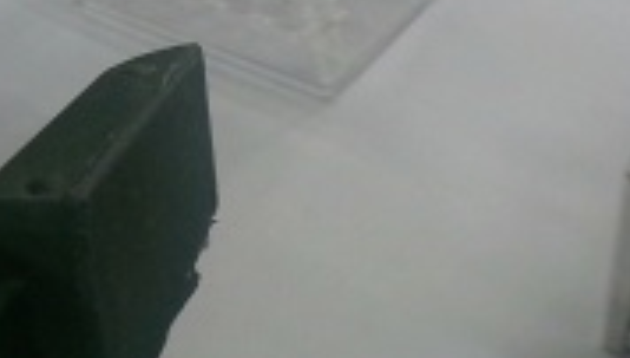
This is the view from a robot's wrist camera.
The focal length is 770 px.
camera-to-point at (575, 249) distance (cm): 23.3
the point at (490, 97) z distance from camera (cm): 28.5
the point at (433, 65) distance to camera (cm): 30.3
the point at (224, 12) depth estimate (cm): 30.7
